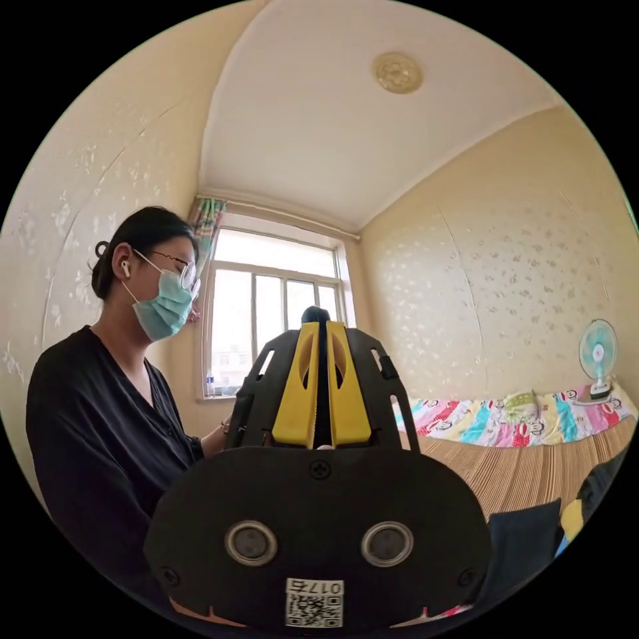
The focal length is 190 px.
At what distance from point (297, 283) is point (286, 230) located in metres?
0.749

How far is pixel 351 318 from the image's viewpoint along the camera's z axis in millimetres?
2556

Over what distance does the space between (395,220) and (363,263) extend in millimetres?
817

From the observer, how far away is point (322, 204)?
2.272 metres

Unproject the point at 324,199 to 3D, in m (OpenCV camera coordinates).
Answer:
(0.049, -1.711, 2.189)

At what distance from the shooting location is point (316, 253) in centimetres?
273.7

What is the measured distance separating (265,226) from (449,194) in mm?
2326

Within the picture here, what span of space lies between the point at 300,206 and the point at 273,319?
160.5 centimetres

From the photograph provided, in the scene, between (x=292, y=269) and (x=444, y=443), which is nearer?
(x=444, y=443)

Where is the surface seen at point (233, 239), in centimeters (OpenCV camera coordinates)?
(-110.5, -109.1, 207.0)

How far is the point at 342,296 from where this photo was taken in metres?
2.693

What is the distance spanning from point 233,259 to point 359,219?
1.970m

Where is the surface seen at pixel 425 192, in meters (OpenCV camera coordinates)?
(1.348, -1.725, 1.812)

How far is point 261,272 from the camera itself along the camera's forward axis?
2.185m

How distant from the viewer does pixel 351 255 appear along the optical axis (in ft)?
8.910

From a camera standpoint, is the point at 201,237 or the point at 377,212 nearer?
the point at 201,237

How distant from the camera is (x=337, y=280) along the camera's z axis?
8.872 feet

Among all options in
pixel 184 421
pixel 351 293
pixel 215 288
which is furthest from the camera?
pixel 351 293

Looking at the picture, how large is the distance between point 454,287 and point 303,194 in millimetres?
2128

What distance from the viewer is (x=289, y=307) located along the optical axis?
2.315 meters

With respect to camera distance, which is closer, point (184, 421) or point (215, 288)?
point (184, 421)

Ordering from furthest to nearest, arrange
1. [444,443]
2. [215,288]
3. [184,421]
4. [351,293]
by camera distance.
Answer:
1. [351,293]
2. [215,288]
3. [184,421]
4. [444,443]

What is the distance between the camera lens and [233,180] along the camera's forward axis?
165.8 centimetres
